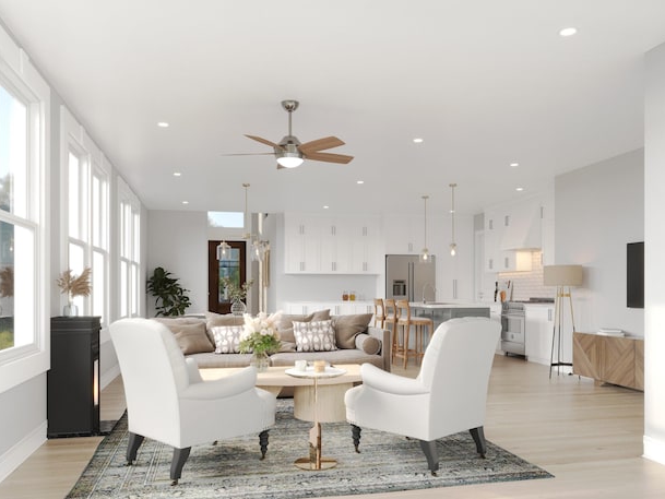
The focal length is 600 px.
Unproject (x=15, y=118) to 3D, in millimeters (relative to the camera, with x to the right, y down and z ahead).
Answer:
(-2163, -895, 4119)

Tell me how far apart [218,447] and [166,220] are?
8328 mm

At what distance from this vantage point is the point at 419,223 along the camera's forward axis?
12.2 meters

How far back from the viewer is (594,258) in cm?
743

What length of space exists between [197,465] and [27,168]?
2.38m

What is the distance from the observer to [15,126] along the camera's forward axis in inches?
162

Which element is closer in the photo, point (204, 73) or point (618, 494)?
point (618, 494)

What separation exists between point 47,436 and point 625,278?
6110 millimetres

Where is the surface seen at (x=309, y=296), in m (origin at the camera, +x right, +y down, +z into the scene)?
(-0.47, 0.96, 12.23)

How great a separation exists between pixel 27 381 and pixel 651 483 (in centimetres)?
407

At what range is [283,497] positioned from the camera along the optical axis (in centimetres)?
331

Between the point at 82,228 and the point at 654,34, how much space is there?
200 inches

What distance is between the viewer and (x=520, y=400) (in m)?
6.11

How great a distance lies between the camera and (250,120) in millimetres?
5585

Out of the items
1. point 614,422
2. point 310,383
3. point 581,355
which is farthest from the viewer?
point 581,355

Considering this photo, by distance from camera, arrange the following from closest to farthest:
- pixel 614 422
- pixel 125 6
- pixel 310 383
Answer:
pixel 125 6, pixel 310 383, pixel 614 422

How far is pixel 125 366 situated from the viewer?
3.87m

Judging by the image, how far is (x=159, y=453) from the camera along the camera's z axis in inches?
165

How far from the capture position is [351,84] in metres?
4.60

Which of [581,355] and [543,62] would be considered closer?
[543,62]

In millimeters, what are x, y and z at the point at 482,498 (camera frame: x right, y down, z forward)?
(828, 1377, 3314)

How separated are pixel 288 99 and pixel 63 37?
1765 mm
